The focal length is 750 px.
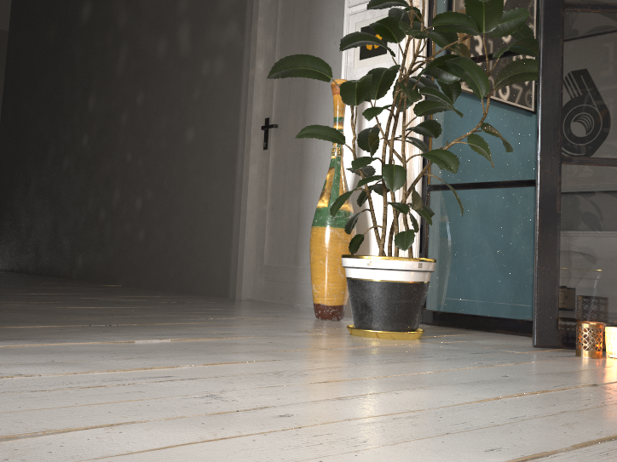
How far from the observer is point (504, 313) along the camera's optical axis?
3.21m

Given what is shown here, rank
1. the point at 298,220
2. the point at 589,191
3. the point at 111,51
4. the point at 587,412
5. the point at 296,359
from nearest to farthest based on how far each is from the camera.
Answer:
1. the point at 587,412
2. the point at 296,359
3. the point at 589,191
4. the point at 298,220
5. the point at 111,51

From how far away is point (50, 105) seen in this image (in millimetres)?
7186

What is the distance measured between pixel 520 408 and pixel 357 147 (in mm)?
2359

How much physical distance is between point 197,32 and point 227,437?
4600 millimetres

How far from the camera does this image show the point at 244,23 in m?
4.92

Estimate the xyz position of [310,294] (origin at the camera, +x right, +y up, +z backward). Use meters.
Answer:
(0.01, -0.37, -4.43)

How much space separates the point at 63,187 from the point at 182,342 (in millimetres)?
4919

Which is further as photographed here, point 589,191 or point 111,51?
point 111,51

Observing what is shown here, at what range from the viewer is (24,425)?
1137 mm

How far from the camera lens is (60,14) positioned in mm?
7189

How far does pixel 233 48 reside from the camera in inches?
196

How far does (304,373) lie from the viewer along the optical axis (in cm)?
180

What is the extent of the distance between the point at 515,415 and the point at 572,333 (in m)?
1.27

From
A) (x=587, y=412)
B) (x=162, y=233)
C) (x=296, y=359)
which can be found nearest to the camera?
(x=587, y=412)

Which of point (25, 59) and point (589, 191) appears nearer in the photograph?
point (589, 191)

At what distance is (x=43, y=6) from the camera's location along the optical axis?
7528mm

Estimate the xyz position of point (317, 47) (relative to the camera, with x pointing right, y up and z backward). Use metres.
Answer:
(0.05, 1.12, -4.55)

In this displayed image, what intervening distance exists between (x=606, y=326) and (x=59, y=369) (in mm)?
1807

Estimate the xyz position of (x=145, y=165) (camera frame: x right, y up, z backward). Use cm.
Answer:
(-125, 50, -575)

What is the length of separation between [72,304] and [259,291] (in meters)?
1.40

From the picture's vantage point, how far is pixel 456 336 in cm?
299

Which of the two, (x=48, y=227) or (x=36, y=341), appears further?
(x=48, y=227)
